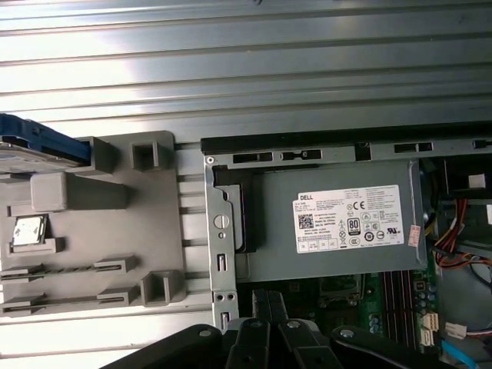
> From the camera's view, would pushing the disk seen at x=38, y=147 on its left side make it slide toward the white label seen at x=338, y=223?
Yes
> In a mirror-image copy of the picture, is the disk seen at x=38, y=147 farther right than the white label seen at x=338, y=223?
Yes
